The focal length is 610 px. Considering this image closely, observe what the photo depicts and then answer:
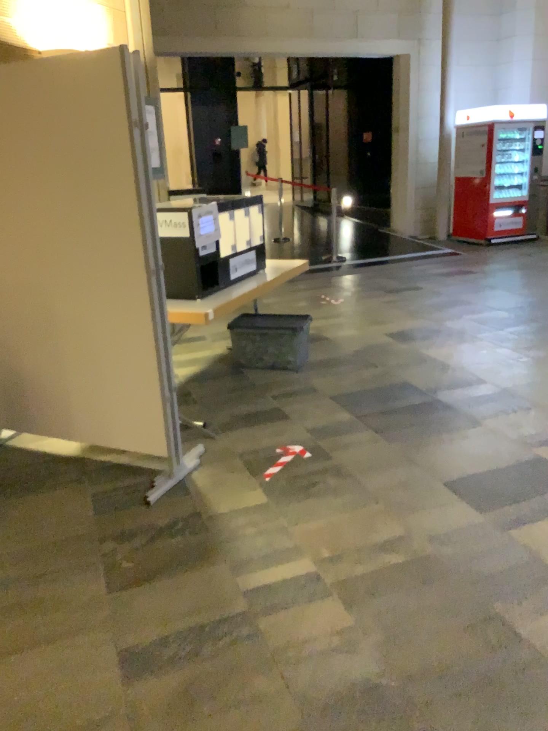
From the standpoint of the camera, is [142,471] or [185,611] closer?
[185,611]

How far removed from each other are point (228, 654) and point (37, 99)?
2.36 m

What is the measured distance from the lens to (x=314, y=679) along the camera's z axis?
71.3 inches

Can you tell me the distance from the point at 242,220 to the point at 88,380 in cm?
161

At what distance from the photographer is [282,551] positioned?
7.97 ft

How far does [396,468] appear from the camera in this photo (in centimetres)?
301

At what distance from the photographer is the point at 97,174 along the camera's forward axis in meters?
2.64

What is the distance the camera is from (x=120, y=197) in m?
2.63

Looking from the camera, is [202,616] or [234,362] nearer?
[202,616]

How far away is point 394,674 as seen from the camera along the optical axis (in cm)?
182

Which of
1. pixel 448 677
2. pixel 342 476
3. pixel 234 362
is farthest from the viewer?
pixel 234 362

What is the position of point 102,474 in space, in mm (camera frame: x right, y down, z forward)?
(-866, 594, 3109)

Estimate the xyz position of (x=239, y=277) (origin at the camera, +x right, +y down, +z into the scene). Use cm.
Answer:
(-21, -52, 395)

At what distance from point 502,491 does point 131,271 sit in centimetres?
195

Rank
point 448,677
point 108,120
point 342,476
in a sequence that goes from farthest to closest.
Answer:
point 342,476, point 108,120, point 448,677

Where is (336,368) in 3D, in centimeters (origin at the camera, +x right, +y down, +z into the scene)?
(47, 8, 444)

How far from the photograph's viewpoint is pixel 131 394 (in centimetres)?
294

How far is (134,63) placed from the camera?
2.51 metres

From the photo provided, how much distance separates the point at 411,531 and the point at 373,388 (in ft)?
5.28

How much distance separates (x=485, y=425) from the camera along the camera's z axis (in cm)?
343

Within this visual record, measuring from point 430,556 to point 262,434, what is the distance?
1.37 metres

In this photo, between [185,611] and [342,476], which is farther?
[342,476]

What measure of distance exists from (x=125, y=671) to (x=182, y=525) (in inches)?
31.0
